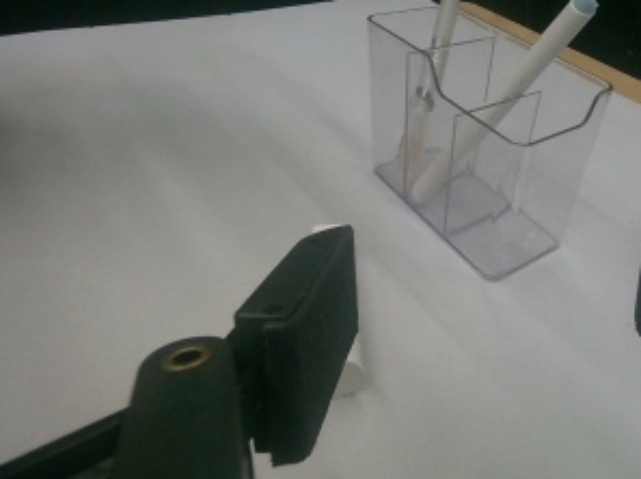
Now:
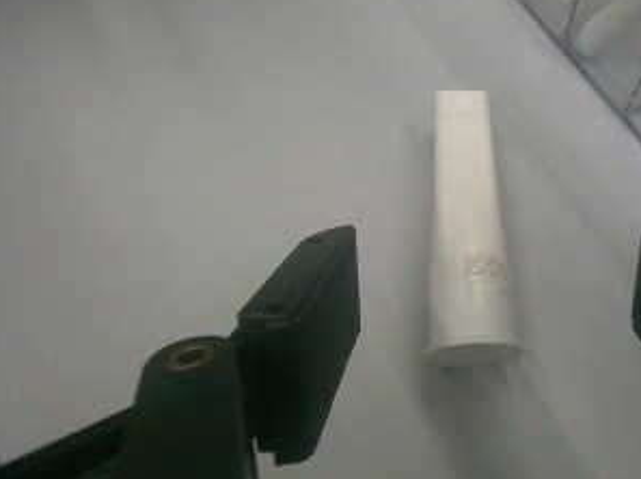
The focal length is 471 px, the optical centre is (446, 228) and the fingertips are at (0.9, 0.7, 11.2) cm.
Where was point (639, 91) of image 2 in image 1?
[454, 221]
